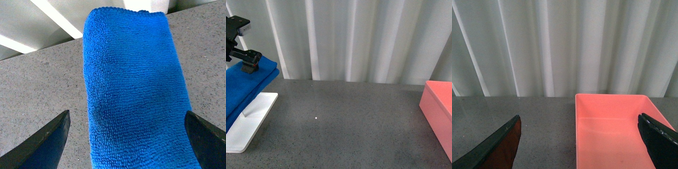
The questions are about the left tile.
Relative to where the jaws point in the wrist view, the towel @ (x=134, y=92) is 0.5 centimetres up.
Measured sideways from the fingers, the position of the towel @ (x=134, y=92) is 1.0 centimetres right.
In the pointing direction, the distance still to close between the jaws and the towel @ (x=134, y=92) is 2.4 centimetres.
